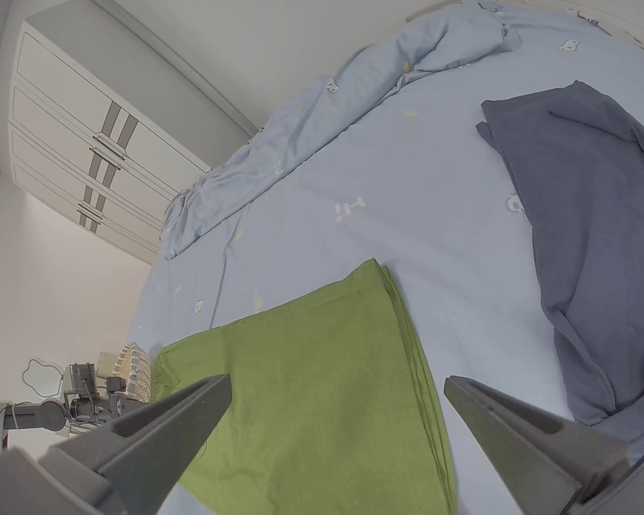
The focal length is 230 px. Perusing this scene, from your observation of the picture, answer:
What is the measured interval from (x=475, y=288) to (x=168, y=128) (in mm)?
1404

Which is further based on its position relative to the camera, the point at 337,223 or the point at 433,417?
the point at 337,223

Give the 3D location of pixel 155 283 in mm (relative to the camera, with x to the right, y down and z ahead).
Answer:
(-761, 111, 928)

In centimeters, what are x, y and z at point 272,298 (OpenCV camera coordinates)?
(-7.4, 6.0, 34.0)

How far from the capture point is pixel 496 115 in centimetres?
23.5

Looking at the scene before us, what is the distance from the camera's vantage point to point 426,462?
0.126 m

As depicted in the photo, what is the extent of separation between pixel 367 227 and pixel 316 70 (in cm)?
136.6

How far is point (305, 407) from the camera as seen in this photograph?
206 millimetres

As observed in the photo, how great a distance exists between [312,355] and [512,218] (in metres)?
0.247

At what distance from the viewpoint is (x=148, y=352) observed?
0.603 m

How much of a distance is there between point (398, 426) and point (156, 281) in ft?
3.675

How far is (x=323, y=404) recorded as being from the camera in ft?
0.651

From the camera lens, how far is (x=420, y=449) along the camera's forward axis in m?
0.135

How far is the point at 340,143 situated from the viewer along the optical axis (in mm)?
459

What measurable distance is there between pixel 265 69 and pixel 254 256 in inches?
52.79

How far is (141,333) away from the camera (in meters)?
0.752

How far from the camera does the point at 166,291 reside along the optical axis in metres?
0.733

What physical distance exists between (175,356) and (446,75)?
30.43 inches

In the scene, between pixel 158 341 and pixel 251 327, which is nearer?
pixel 251 327

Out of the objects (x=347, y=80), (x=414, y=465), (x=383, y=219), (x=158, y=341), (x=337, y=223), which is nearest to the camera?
(x=414, y=465)

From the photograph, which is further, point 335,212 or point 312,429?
point 335,212

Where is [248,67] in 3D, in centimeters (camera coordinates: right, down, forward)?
(-44.5, -113.1, 113.2)

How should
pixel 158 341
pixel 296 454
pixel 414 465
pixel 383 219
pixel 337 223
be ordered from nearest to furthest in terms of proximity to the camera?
pixel 414 465, pixel 296 454, pixel 383 219, pixel 337 223, pixel 158 341
